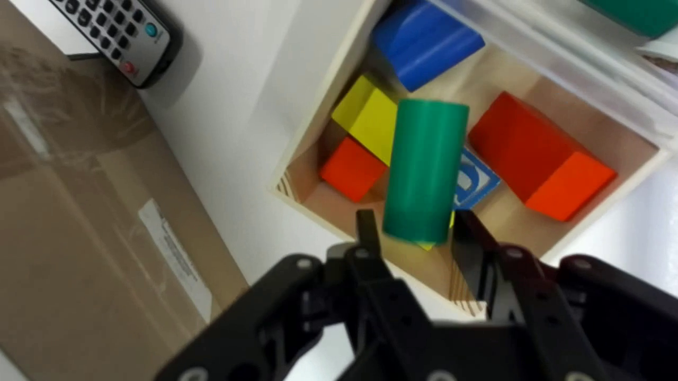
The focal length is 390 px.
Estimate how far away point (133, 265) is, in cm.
19.6
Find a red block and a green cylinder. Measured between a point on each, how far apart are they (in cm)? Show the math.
Red block: pixel (554, 173), depth ≈ 15.6 cm
Green cylinder: pixel (431, 120), depth ≈ 15.6 cm
Offset in the image plane ≈ 5.3 cm
Depth offset = 15.6 − 15.6 = 0.0 cm
Distance = √(offset in the image plane² + depth offset²) = √(5.3² + 0.0²) = 5.3 cm
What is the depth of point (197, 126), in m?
0.275
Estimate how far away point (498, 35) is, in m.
0.171
